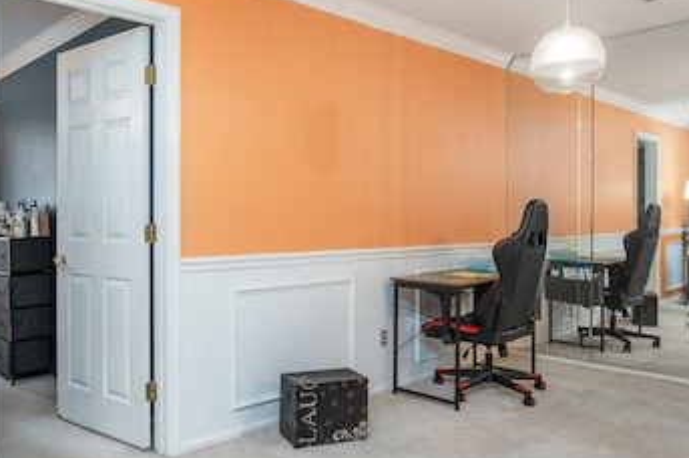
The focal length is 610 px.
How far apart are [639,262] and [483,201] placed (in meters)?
1.23

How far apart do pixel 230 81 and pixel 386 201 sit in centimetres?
150

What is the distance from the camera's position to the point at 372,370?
4.11 metres

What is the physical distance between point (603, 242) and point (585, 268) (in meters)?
0.26

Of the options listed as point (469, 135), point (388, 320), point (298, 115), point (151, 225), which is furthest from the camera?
point (469, 135)

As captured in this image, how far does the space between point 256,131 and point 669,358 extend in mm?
3566

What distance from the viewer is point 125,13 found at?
9.16 feet

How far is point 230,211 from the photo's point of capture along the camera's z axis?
3.21m

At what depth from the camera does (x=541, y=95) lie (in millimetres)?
5490

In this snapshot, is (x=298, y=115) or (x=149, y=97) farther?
(x=298, y=115)

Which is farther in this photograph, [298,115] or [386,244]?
[386,244]

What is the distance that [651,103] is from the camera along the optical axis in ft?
16.9

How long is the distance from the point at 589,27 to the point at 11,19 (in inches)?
162

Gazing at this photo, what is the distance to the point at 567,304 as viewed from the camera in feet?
17.4

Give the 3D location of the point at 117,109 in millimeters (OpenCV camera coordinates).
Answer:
(-1219, -639, 3126)

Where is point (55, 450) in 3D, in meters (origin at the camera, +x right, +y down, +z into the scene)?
(-1.48, 1.14, 2.93)

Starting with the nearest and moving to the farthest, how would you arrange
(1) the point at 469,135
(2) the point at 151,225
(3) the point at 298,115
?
(2) the point at 151,225 < (3) the point at 298,115 < (1) the point at 469,135

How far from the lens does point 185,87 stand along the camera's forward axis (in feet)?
9.84

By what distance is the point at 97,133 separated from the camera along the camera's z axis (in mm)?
3268

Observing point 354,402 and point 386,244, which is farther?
point 386,244

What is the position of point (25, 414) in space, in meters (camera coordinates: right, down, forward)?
(-1.94, 1.13, 3.46)

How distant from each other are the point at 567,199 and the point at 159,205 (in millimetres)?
3698

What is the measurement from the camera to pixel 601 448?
3263 millimetres
